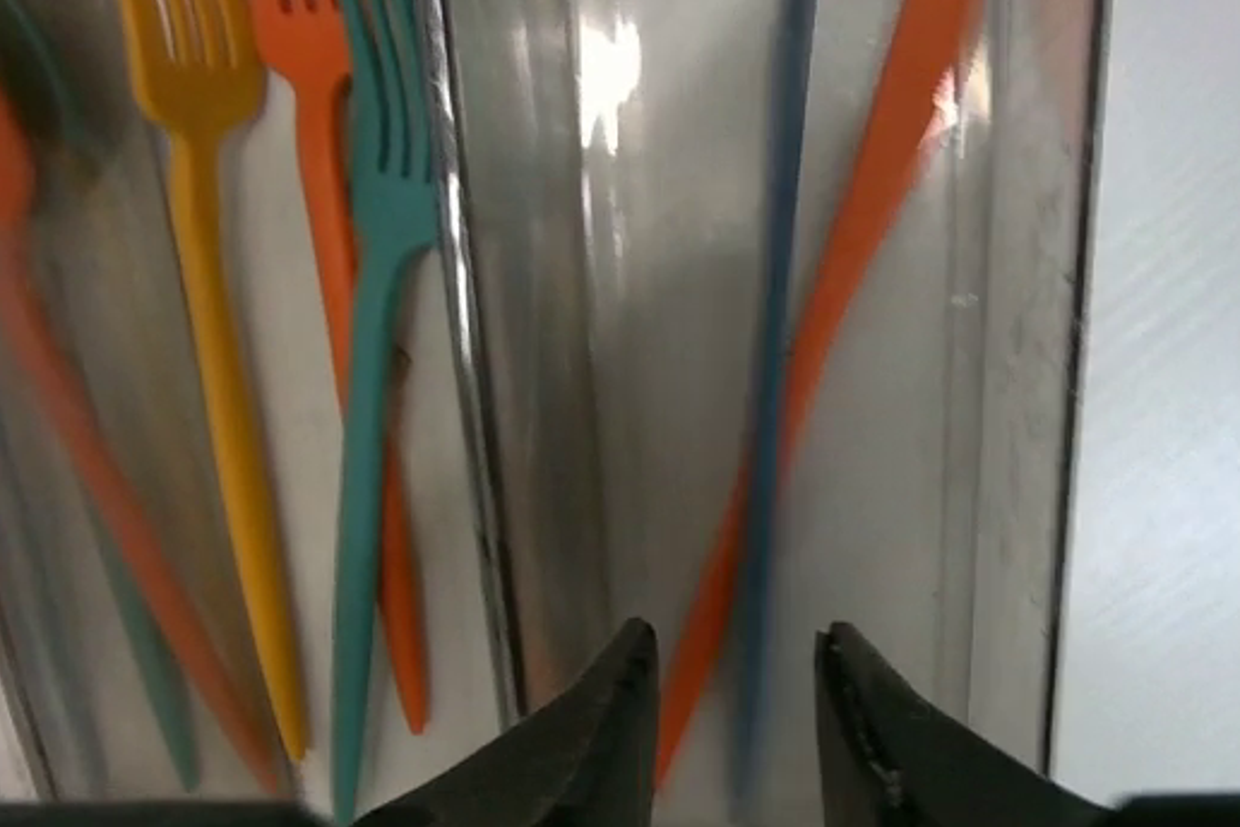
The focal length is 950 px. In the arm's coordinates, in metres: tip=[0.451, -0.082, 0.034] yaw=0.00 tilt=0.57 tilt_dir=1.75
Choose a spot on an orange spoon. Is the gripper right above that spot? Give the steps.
Orange spoon: pixel (18, 270)
Going straight down, the gripper lands at: (762, 549)
Offset right in the image ~ -0.136 m
Offset up in the image ~ 0.056 m
Image right, in the arm's axes = (cos(yaw), sin(yaw)) = (cos(0.00), sin(0.00)) = (1.000, 0.000)
Image up, in the arm's axes = (-sin(yaw), cos(yaw)) = (0.000, 1.000)
Move = offset right * image right + offset up * image up = -0.136 * (1.000, 0.000) + 0.056 * (0.000, 1.000) = (-0.136, 0.056) m
New position = tip + move = (0.451, -0.082) + (-0.136, 0.056) = (0.315, -0.026) m
Distance to move = sqrt((-0.136)**2 + 0.056**2) = 0.147 m
Lined up (within 0.02 m)? 0.147 >= 0.02, so no
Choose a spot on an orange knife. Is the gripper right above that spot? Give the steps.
Orange knife: pixel (871, 224)
Going straight down, the gripper lands at: (762, 549)
Offset right in the image ~ 0.020 m
Offset up in the image ~ 0.062 m
Image right, in the arm's axes = (cos(yaw), sin(yaw)) = (cos(0.00), sin(0.00)) = (1.000, 0.000)
Image up, in the arm's axes = (-sin(yaw), cos(yaw)) = (0.000, 1.000)
Move = offset right * image right + offset up * image up = 0.020 * (1.000, 0.000) + 0.062 * (0.000, 1.000) = (0.020, 0.062) m
New position = tip + move = (0.451, -0.082) + (0.020, 0.062) = (0.471, -0.020) m
Distance to move = sqrt(0.020**2 + 0.062**2) = 0.065 m
Lined up (within 0.02 m)? 0.065 >= 0.02, so no
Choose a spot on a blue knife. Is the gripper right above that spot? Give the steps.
Blue knife: pixel (784, 270)
Going straight down, the gripper lands at: (762, 549)
Offset right in the image ~ 0.005 m
Offset up in the image ~ 0.054 m
Image right, in the arm's axes = (cos(yaw), sin(yaw)) = (cos(0.00), sin(0.00)) = (1.000, 0.000)
Image up, in the arm's axes = (-sin(yaw), cos(yaw)) = (0.000, 1.000)
Move = offset right * image right + offset up * image up = 0.005 * (1.000, 0.000) + 0.054 * (0.000, 1.000) = (0.005, 0.054) m
New position = tip + move = (0.451, -0.082) + (0.005, 0.054) = (0.456, -0.028) m
Distance to move = sqrt(0.005**2 + 0.054**2) = 0.054 m
Lined up (within 0.02 m)? 0.054 >= 0.02, so no
